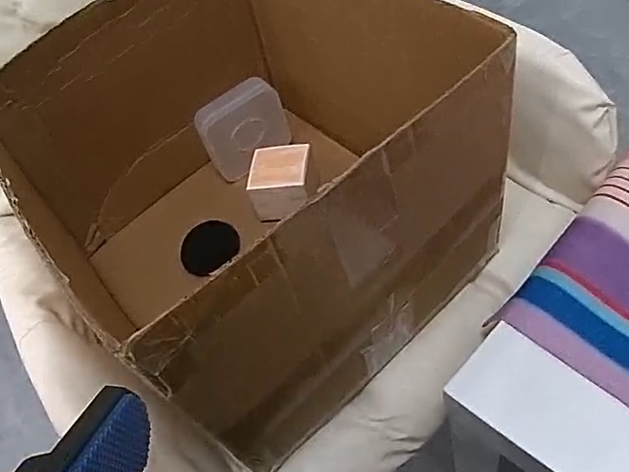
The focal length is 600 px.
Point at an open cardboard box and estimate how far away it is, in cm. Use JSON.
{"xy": [294, 352], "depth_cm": 32.7}
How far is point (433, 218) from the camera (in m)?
0.368
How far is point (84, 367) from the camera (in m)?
0.349
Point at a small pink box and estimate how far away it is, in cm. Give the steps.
Location: (277, 177)
Endpoints: (244, 181), (306, 184)
Size in the image = √((306 − 244)² + (184 − 181)²) = 62 px
Actual size ≈ 5.5 cm
Distance from the camera = focal length × actual size / size in the image = 600 × 5.5 / 62 = 53.2 cm
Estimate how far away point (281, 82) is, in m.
0.591
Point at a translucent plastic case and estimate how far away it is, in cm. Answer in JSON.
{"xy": [241, 128], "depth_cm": 53.2}
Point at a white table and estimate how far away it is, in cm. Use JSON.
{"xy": [546, 429], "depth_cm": 36.6}
